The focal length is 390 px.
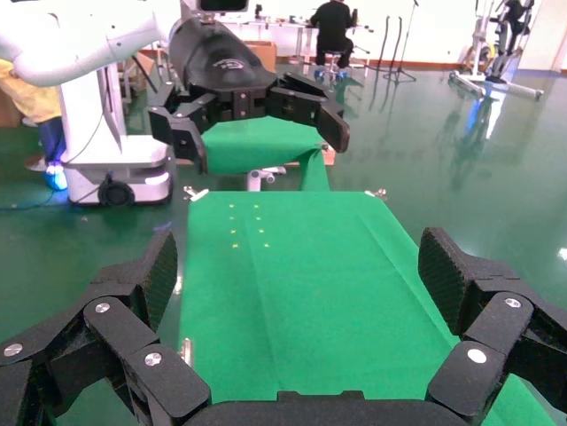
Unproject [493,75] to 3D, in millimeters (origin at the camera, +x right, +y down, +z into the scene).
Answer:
(2430, -1582, 4510)

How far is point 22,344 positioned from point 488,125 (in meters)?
3.77

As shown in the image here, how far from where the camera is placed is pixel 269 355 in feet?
2.08

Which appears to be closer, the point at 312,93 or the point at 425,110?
the point at 312,93

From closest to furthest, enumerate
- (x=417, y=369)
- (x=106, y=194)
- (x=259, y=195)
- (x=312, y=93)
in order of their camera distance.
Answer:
(x=312, y=93) → (x=417, y=369) → (x=259, y=195) → (x=106, y=194)

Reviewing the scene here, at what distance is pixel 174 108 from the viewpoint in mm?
293

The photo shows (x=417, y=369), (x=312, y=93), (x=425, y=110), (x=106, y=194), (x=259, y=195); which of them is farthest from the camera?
(x=425, y=110)

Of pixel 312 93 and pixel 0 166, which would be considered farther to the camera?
pixel 0 166

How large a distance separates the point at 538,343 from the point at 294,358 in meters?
0.58

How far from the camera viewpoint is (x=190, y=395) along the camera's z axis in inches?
2.88

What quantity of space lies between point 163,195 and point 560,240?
6.553ft

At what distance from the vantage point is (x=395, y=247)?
907mm

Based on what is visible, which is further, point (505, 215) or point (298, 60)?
point (298, 60)

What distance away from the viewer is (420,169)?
101.57 inches

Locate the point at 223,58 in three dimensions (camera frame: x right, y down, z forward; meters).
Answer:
(-0.050, -0.128, 0.320)

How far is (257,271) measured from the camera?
812 mm

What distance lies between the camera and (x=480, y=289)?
110mm

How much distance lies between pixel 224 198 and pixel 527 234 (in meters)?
1.71

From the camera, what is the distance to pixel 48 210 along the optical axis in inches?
74.73

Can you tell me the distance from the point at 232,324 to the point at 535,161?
283.3 centimetres

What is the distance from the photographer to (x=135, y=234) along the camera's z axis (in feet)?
5.74

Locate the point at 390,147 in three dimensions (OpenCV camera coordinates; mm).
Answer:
(789, -482, 2888)

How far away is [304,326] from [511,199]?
2.08 m
